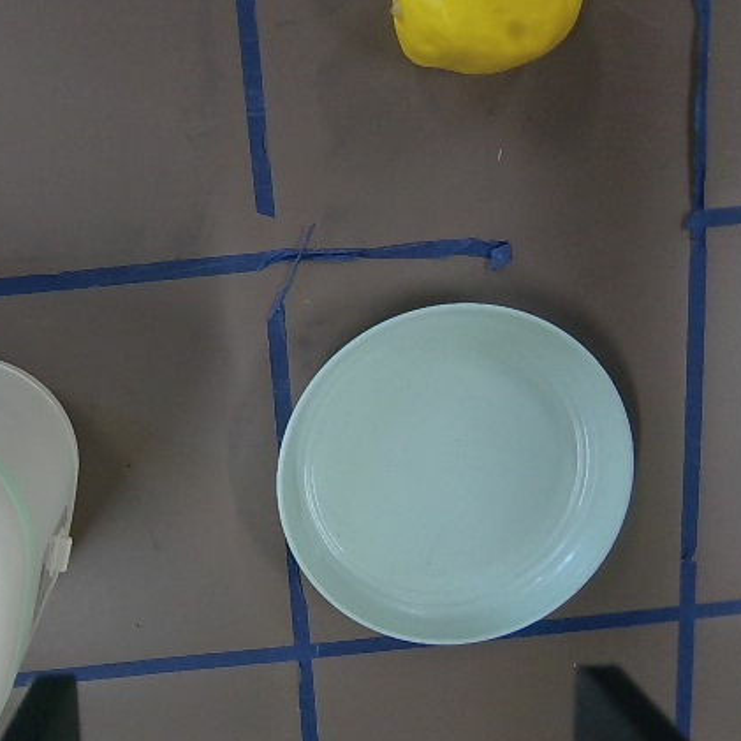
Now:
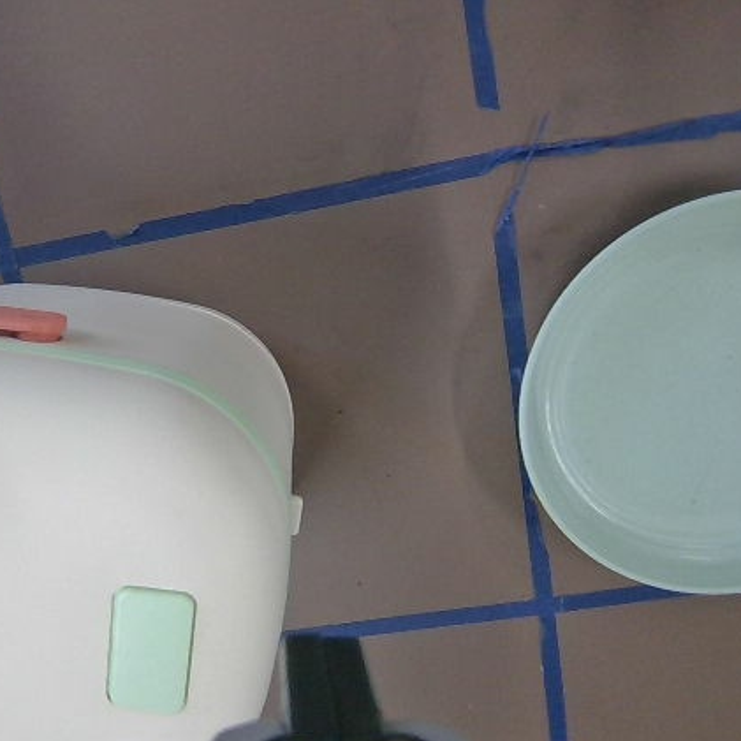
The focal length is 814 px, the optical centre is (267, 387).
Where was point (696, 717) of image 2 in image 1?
out of view
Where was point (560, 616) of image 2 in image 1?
[315, 662]
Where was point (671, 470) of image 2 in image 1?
[409, 535]
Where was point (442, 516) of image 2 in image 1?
[215, 565]
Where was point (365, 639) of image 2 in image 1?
[139, 678]
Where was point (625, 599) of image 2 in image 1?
[372, 648]
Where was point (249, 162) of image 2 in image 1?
[57, 239]
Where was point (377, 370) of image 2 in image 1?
[163, 430]
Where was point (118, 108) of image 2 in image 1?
out of view
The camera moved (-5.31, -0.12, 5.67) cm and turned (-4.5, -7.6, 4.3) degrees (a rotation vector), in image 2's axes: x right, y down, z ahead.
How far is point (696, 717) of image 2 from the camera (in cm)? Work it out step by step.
Match in image 1: out of view, so can't triangulate
Depth ≈ 46.0 cm
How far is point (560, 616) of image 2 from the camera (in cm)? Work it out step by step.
Match in image 1: (315, 662)
Lens distortion: small
Without the rotation = (315, 662) rotated by (4.5, 7.6, -4.3) degrees = (441, 588)
Disparity in x = 441 − 560 = -119 px
Pixels from centre = 441 − 267 = 174 px
Depth = (focal length × move right − pixels from centre × move ahead) ÷ disparity = (814 × (-5.31) − 174 × 5.67) ÷ (-119) = (-4322.34 − 986.58) ÷ (-119) = -5308.92 ÷ (-119) = 44.6 cm
